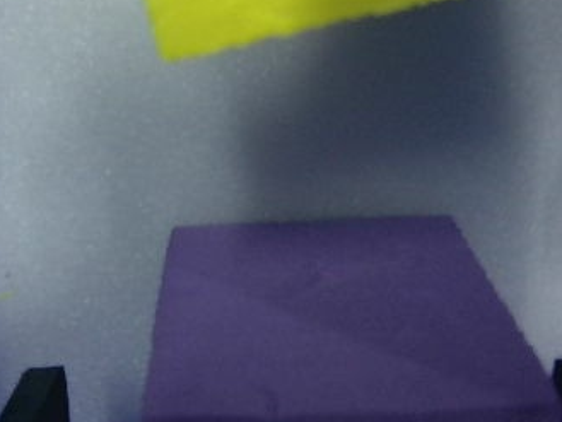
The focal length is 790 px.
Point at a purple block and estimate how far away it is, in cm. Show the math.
Location: (349, 356)
Opposite edges: (151, 362), (538, 362)
Size in pixels = 538 - 151 = 387 px
Real size ≈ 5.9 cm
Distance = focal length · real size / size in pixels = 790 · 5.9 / 387 = 12.0 cm
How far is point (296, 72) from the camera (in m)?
0.15
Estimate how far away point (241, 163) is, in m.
0.16
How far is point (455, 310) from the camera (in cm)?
13.2
